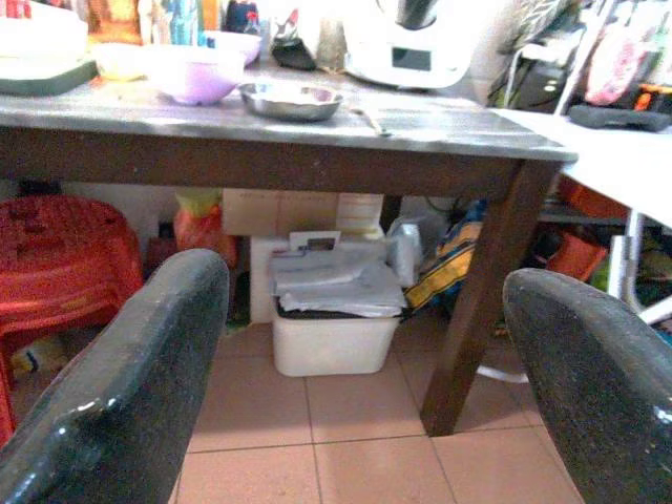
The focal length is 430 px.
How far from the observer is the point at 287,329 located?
1.01 metres

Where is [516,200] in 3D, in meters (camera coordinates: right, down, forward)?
(0.278, -0.082, 0.670)

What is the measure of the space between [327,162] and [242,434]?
0.70 metres

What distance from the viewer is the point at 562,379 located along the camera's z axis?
0.08 m

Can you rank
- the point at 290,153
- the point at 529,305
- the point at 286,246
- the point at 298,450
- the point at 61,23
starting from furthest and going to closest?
the point at 286,246 > the point at 298,450 > the point at 61,23 > the point at 290,153 > the point at 529,305

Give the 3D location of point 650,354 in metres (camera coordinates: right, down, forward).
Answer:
(0.047, 0.015, 0.064)

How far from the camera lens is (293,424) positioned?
100.2 cm

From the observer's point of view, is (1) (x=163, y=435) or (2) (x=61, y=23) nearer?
(1) (x=163, y=435)

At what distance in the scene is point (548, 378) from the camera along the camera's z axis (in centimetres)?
8.5

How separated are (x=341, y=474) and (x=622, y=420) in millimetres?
960

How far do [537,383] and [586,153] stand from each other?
0.65 m

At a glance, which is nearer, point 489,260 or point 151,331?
point 151,331

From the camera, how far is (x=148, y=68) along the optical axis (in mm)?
563

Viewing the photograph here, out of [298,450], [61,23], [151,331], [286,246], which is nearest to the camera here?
[151,331]

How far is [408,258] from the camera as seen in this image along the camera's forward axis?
116.1 centimetres

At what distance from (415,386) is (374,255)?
1.203ft

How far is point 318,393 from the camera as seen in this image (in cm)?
108.8

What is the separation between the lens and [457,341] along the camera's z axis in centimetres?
87.6

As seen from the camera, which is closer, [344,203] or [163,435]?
[163,435]

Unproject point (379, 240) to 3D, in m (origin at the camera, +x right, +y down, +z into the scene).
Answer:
(0.113, -0.030, 1.191)

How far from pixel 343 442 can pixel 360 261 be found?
1.451 feet

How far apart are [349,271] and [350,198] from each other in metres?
0.23

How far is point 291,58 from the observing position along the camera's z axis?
39.92 inches
